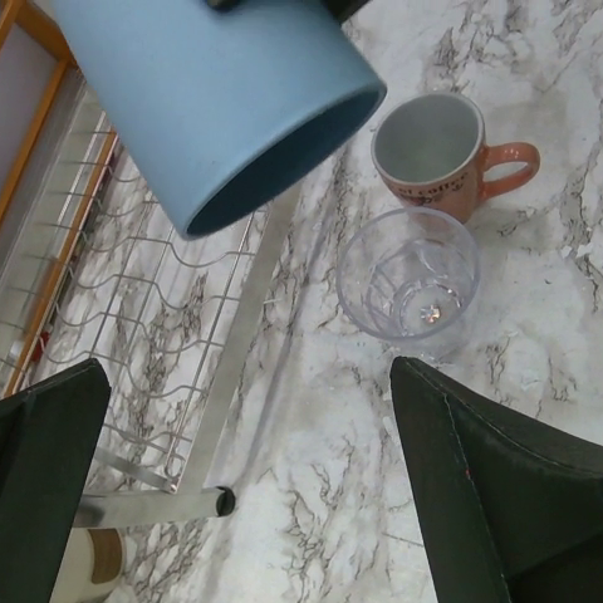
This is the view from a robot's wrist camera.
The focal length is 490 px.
If objects are stored in an array ordered by image column, with index 0 at the left, which gets index 0: the light blue cup or the orange mug? -> the light blue cup
Pushing the orange mug from its right side in the image, would it travel toward the edge or the middle of the photo? -> the middle
Someone says the light blue cup is nearer to the camera than the orange mug. Are they right? -> yes
Measured horizontally, which side edge of the photo is a longer distance from the dish rack at pixel column 130, row 295: left or right? -> right
